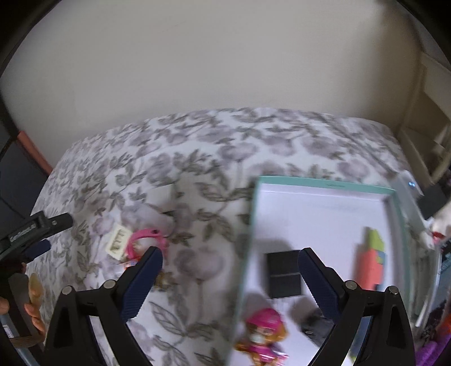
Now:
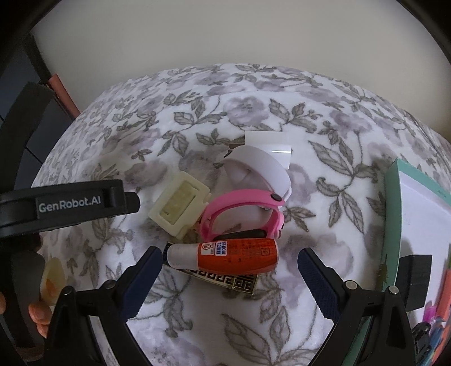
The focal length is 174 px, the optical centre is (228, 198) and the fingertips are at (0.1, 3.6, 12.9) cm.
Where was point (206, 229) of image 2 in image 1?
[130, 254]
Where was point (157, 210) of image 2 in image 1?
[109, 247]
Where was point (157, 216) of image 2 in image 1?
[109, 251]
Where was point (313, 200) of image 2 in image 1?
[193, 226]
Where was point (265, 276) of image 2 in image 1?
[167, 276]
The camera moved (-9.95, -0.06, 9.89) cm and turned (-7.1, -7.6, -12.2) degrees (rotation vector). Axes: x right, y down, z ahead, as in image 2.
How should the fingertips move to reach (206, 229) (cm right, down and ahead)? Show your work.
Same point in image 1: (130, 254)
Lens distortion: too large to triangulate
Depth by eye ≈ 12.2 cm
Right of the camera = (x - centre x) · depth / focal length = (206 - 228) · 12.2 / 174 = -1.5 cm
Down from the camera = (y - centre y) · depth / focal length = (229 - 198) · 12.2 / 174 = 2.2 cm
Offset = (right, down, depth) - fingertips = (-1.5, 2.2, 12.2) - (0.1, 3.6, 12.9) = (-1.6, -1.4, -0.7) cm
Would the fingertips close on that exact spot? maybe
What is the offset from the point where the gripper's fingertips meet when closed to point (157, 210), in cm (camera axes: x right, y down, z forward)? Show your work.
Same point in image 1: (109, 247)
Lens distortion: too large to triangulate
Depth by eye ≈ 13.6 cm
Right of the camera ≈ -5.9 cm
Down from the camera ≈ 1.0 cm
Offset = (right, down, depth) - fingertips = (-5.9, 1.0, 13.6) - (0.1, 3.6, 12.9) = (-6.0, -2.6, 0.7) cm
Would the fingertips close on that exact spot? no
